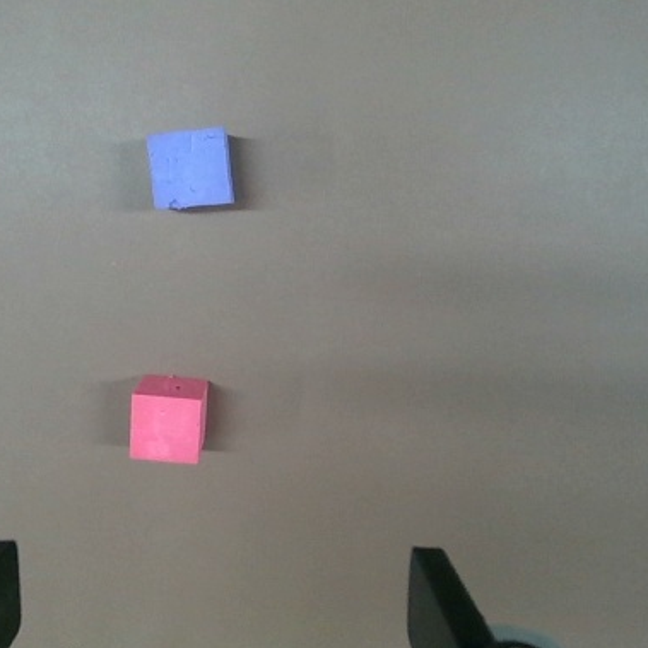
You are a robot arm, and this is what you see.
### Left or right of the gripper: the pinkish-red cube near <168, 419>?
left

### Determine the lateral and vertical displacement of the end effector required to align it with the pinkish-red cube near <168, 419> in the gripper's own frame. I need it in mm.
left: 66 mm, down: 46 mm

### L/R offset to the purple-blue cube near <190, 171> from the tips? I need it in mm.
left: 43 mm

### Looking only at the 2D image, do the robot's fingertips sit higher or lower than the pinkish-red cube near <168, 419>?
lower

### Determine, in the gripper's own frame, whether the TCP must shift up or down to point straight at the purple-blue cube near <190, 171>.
up

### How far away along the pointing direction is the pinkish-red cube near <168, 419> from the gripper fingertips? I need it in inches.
15.8 in

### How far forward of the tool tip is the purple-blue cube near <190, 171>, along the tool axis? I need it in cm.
37.5 cm

